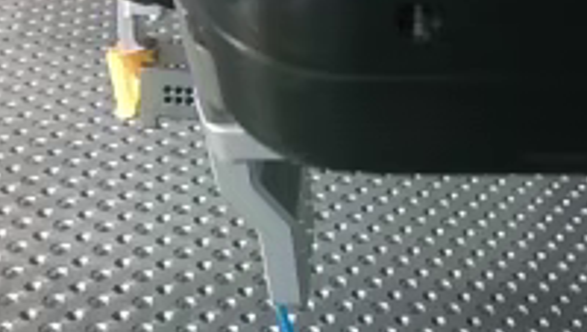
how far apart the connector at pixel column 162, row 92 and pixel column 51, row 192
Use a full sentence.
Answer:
The real-world distance between the connector at pixel column 162, row 92 and pixel column 51, row 192 is approximately 17.8 centimetres.
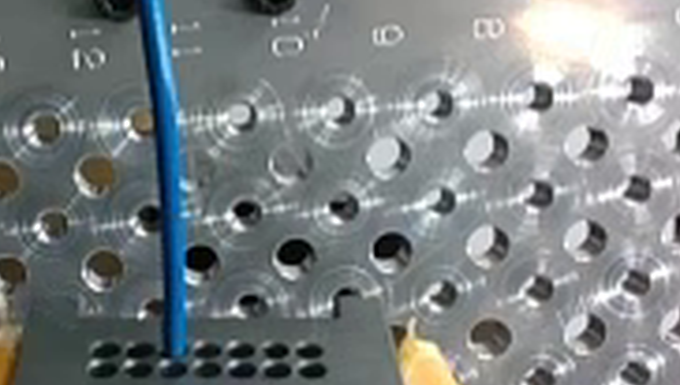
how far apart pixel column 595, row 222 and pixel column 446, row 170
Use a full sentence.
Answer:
The real-world distance between pixel column 595, row 222 and pixel column 446, row 170 is approximately 3.3 centimetres.
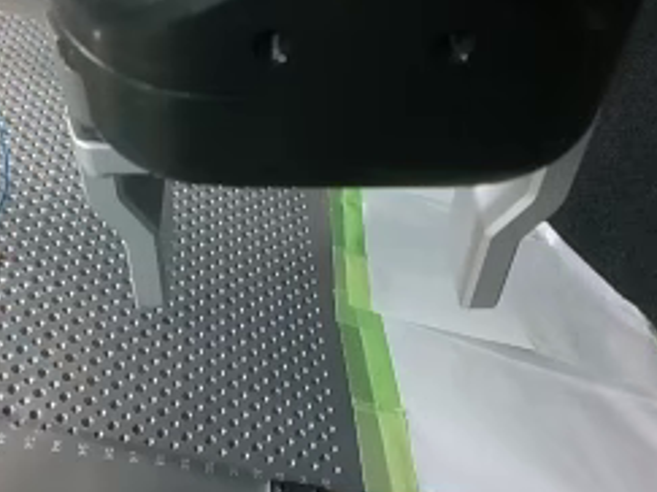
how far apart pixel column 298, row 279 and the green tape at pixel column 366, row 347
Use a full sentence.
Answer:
The real-world distance between pixel column 298, row 279 and the green tape at pixel column 366, row 347 is approximately 9.9 centimetres.
